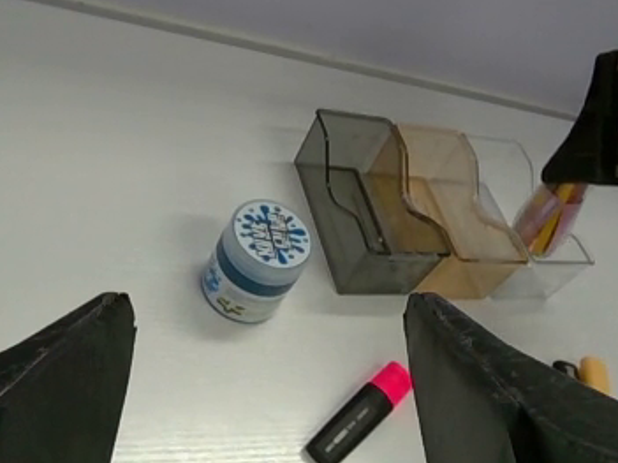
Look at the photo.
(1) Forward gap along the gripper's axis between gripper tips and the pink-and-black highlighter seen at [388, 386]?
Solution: Still 14.9 centimetres.
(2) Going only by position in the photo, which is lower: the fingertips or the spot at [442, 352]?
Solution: In the photo, the spot at [442, 352] appears lower than the fingertips.
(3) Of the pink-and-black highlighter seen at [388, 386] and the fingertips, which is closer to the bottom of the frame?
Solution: The pink-and-black highlighter seen at [388, 386] is nearer the bottom of the frame than the fingertips.
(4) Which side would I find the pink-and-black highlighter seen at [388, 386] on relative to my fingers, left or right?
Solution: From what I can see, right.
